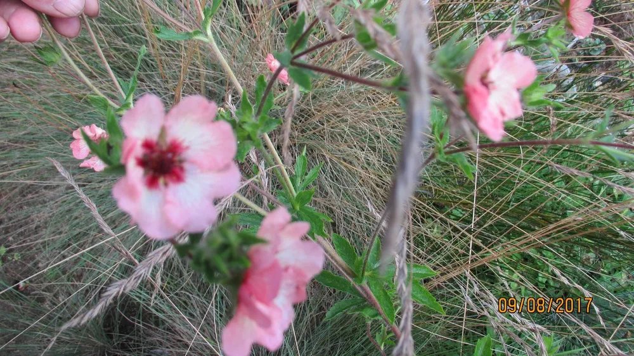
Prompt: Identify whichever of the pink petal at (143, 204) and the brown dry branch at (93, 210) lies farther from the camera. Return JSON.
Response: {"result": "brown dry branch"}

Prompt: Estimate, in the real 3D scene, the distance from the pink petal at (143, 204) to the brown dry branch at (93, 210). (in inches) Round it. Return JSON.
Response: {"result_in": 3}

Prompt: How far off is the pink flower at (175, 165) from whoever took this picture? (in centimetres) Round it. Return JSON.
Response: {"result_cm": 9}

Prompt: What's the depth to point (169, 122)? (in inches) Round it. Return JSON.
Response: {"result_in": 3}

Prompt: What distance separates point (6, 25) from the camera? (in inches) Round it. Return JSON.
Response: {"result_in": 6}

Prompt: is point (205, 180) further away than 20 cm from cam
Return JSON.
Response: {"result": false}

